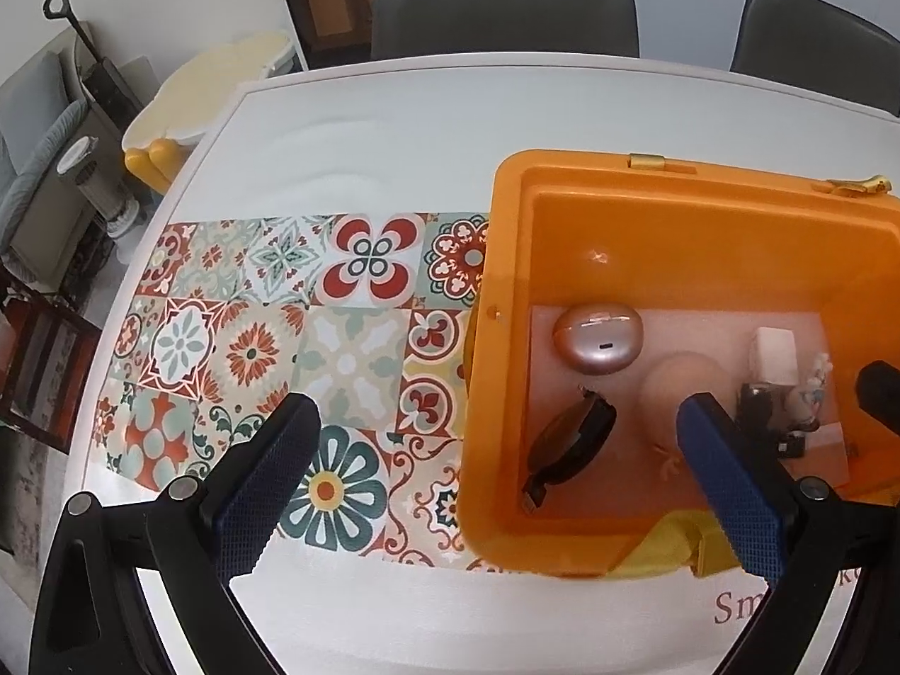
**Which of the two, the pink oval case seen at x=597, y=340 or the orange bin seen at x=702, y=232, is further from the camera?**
The pink oval case

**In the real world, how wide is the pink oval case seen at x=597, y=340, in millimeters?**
Around 62 mm

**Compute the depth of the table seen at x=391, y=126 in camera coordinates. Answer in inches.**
Around 18.5 in

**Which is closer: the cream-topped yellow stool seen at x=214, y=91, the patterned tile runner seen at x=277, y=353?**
The patterned tile runner

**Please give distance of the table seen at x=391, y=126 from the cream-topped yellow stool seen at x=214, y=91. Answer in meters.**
Around 1.025 m

